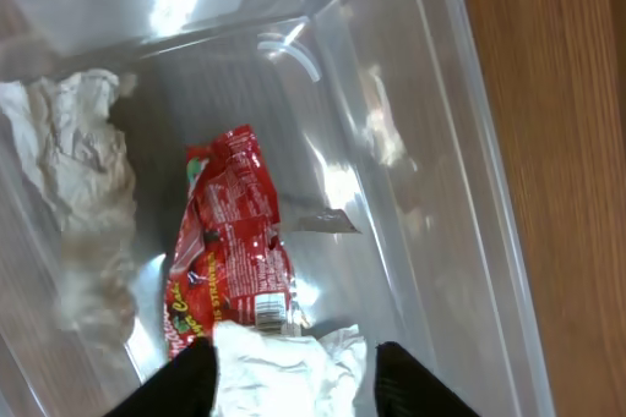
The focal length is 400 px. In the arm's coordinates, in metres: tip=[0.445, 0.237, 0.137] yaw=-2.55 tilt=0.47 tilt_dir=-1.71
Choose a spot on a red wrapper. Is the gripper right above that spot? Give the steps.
Red wrapper: at (230, 241)
Where the gripper would land: (224, 260)
Gap right in the image ≈ 0.003 m
Gap up in the image ≈ 0.009 m
Image right, in the arm's axes = (cos(yaw), sin(yaw)) = (cos(-2.55), sin(-2.55)) = (-0.830, -0.558)
Image up, in the arm's axes = (-sin(yaw), cos(yaw)) = (0.558, -0.830)
Move = gap right × image right + gap up × image up = 0.003 × (-0.830, -0.558) + 0.009 × (0.558, -0.830) = (0.003, -0.009) m
Target = tip + move = (0.445, 0.237) + (0.003, -0.009) = (0.448, 0.228) m
Distance to move = √(0.003² + (-0.009)²) = 0.009 m
Lined up (within 0.02 m)? 0.009 < 0.02, so yes
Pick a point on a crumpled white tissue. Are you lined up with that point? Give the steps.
Crumpled white tissue: at (286, 371)
Where the gripper would land: (224, 260)
Gap right in the image ≈ 0.029 m
Gap up in the image ≈ -0.058 m
Image right, in the arm's axes = (cos(yaw), sin(yaw)) = (cos(-2.55), sin(-2.55)) = (-0.830, -0.558)
Image up, in the arm's axes = (-sin(yaw), cos(yaw)) = (0.558, -0.830)
Move = gap right × image right + gap up × image up = 0.029 × (-0.830, -0.558) + (-0.058) × (0.558, -0.830) = (-0.056, 0.032) m
Target = tip + move = (0.445, 0.237) + (-0.056, 0.032) = (0.389, 0.269) m
Distance to move = √((-0.056)² + 0.032²) = 0.064 m
Lined up (within 0.02 m)? 0.064 ≥ 0.02, so no
